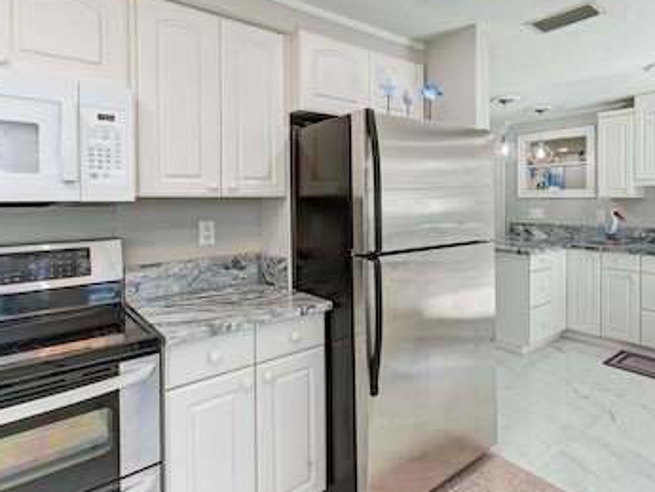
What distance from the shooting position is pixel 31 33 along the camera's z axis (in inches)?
60.1

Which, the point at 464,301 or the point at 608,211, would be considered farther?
the point at 608,211

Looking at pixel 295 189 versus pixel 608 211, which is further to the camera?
pixel 608 211

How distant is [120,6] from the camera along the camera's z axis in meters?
1.66

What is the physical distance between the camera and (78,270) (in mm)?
1848

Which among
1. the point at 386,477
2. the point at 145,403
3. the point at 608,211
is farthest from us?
the point at 608,211

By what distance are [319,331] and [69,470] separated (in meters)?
0.91

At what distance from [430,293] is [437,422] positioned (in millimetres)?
607

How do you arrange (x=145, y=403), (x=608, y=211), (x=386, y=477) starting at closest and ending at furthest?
(x=145, y=403) < (x=386, y=477) < (x=608, y=211)

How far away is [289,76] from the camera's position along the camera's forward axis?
206 cm

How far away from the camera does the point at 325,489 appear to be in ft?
6.67

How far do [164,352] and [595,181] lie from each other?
13.9 ft

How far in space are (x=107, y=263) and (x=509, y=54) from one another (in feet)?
8.26

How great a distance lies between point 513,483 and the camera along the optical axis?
2096 millimetres

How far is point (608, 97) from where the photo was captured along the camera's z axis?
355 centimetres

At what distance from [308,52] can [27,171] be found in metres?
1.22

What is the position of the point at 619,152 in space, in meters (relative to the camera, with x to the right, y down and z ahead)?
(2.78, -0.88, 3.63)

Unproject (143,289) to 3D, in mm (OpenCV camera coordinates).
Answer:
(-802, 177, 2103)

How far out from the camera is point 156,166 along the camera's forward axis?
181 centimetres

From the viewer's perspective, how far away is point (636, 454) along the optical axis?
2.22 m

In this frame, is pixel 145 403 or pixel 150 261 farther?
pixel 150 261

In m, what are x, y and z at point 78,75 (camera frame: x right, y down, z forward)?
(-0.87, -0.62, 1.61)

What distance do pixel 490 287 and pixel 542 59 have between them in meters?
1.66
